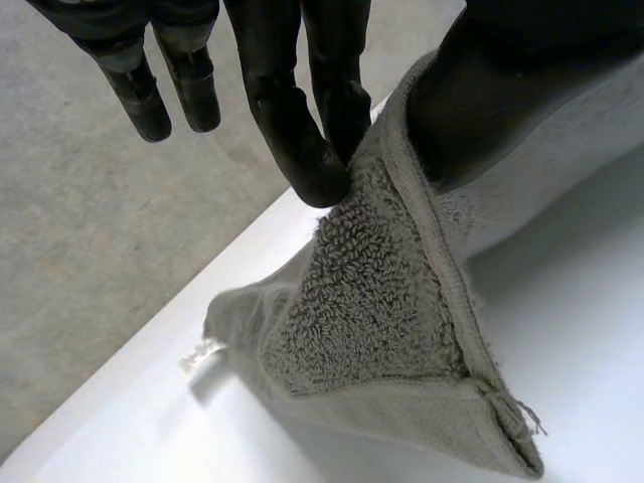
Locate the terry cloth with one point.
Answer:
(372, 313)

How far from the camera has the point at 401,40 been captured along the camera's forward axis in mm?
898

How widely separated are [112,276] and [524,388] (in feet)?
1.969

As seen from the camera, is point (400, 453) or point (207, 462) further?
point (207, 462)

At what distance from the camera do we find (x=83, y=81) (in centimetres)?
57.3

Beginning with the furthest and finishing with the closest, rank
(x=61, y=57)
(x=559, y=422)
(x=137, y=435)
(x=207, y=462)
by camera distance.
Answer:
(x=61, y=57) > (x=137, y=435) > (x=207, y=462) > (x=559, y=422)

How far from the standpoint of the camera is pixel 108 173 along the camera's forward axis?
0.600 m

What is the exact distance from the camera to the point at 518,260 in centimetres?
26.2

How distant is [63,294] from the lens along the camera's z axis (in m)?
0.581

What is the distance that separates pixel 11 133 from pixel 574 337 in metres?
0.676

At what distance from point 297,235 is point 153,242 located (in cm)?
26.1

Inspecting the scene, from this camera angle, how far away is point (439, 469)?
0.639 feet

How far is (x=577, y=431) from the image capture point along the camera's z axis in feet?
0.563

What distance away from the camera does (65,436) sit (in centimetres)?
48.7

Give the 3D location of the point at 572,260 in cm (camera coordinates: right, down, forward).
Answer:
(15.2, 0.9, 24.0)

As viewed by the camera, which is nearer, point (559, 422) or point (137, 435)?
point (559, 422)

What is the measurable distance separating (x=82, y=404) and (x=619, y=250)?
0.631 metres

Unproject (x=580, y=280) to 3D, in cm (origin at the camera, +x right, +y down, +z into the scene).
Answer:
(14.8, 2.0, 22.6)
